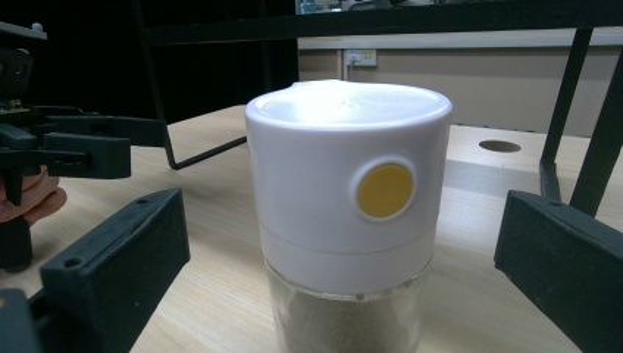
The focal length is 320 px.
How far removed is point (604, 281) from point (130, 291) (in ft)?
0.33

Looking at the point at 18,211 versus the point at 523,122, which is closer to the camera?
the point at 18,211

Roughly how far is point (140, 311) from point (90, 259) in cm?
2.1

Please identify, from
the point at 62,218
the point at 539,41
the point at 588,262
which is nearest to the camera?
the point at 588,262

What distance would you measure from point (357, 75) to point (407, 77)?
0.28 m

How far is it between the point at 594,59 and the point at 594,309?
1.65 metres

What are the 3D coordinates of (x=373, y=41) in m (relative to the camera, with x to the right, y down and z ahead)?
(0.330, -0.704, 1.669)

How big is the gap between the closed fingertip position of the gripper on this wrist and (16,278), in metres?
0.34

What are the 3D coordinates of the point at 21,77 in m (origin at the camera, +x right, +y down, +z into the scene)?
(-0.251, -0.086, 0.275)

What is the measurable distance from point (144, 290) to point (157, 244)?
0.035 feet

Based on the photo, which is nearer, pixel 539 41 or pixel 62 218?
pixel 62 218

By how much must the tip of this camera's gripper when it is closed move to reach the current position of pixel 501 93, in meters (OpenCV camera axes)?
(0.867, -0.387, 1.345)

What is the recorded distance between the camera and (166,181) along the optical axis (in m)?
0.49

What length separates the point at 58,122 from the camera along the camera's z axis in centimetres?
28.1

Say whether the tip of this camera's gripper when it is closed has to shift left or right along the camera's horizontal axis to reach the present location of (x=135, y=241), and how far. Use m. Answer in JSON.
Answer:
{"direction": "left", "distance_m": 0.046}

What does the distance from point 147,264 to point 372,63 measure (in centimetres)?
180.4

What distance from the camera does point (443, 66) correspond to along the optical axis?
1548 mm

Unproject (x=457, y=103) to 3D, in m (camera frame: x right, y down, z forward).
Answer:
(0.727, -0.360, 1.576)

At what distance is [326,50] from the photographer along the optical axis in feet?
5.95

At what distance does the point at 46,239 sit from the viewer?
35.0cm

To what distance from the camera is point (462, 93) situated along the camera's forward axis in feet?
5.08

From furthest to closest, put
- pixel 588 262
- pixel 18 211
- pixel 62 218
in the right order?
pixel 62 218
pixel 18 211
pixel 588 262

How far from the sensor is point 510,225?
87 mm

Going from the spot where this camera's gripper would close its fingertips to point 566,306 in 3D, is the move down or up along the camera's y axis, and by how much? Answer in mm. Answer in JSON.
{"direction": "down", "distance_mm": 23}

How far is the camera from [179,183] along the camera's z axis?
18.90 inches

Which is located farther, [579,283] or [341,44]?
[341,44]

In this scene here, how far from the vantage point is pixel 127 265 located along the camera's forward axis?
65 mm
